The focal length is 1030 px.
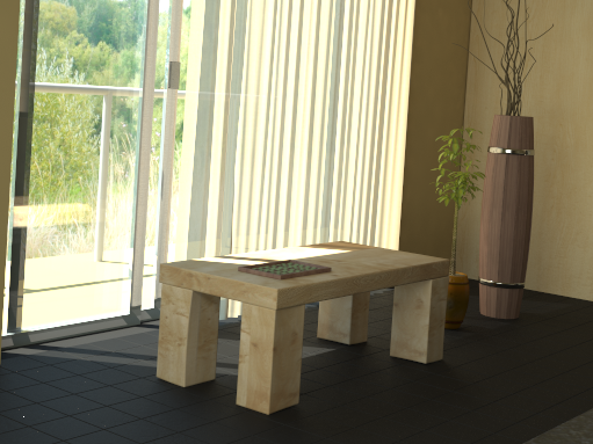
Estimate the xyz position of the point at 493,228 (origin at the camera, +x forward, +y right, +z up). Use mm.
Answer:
(5047, 937, -27)

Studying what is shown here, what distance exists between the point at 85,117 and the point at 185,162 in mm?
455

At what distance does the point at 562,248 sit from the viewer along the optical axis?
19.1 feet

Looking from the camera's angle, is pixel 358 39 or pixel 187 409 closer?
pixel 187 409

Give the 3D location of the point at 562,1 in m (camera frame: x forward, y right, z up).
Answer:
(5.72, 1.46, 1.22)

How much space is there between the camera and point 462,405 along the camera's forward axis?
361cm

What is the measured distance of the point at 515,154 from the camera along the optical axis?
196 inches

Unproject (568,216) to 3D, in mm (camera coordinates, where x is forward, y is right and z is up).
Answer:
(5799, 1477, 40)

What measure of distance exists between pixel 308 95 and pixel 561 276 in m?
1.95

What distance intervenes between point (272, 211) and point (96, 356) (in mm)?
1196

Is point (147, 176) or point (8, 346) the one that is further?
point (147, 176)

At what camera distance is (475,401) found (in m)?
3.67

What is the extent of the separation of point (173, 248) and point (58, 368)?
2843 mm

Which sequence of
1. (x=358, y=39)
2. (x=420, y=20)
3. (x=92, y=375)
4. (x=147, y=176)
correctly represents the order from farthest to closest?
(x=420, y=20) → (x=358, y=39) → (x=147, y=176) → (x=92, y=375)

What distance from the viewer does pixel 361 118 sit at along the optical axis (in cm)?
518

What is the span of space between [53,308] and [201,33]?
1254 mm

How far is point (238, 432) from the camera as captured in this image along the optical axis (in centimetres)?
312

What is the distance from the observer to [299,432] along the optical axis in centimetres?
317

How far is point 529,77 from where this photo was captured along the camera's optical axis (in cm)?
587

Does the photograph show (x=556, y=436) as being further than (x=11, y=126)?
No

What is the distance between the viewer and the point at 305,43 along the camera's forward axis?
472 cm

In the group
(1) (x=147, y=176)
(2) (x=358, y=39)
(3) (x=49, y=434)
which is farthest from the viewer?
(2) (x=358, y=39)

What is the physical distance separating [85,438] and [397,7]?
316 cm
